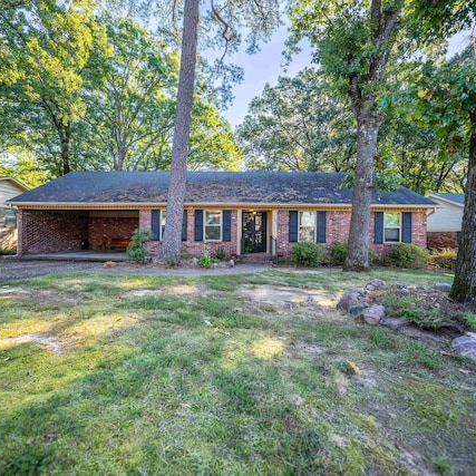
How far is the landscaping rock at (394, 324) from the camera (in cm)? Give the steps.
Edges: (379, 323), (408, 324)
Physical span ~ 34.6 cm
Apparent span = sqrt((408 - 379)**2 + (324 - 323)**2) = 29 px
Focal length ~ 260 px
Depth = focal length * physical span / apparent span = 260 * 34.6 / 29 = 310.2 cm
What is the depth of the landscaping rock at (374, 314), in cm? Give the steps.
Edges: (361, 314), (385, 314)
Physical span ~ 29.5 cm
Apparent span = 385 - 361 = 24 px
Depth = focal length * physical span / apparent span = 260 * 29.5 / 24 = 319.6 cm
